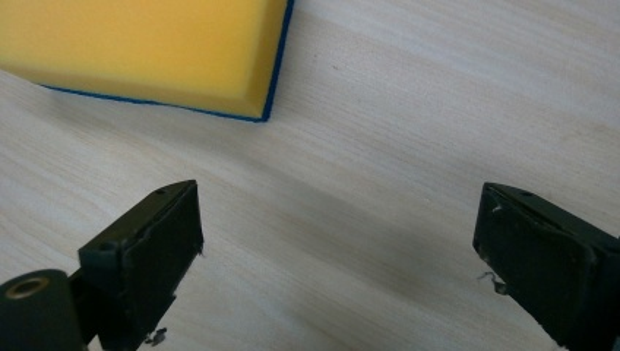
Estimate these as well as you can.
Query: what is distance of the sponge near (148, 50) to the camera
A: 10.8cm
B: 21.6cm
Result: A
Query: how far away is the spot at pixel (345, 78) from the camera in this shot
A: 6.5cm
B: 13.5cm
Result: B
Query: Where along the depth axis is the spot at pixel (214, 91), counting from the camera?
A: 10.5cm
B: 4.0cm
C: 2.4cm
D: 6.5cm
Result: A
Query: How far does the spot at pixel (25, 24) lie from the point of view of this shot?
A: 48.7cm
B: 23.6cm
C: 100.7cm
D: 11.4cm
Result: D
